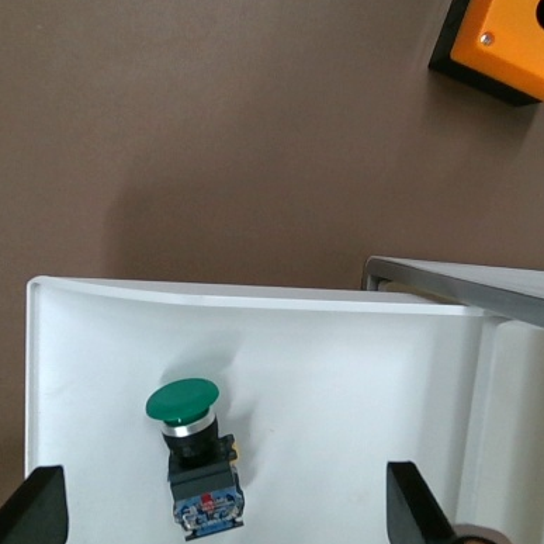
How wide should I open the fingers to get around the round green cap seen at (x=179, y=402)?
About 3.6 cm across.
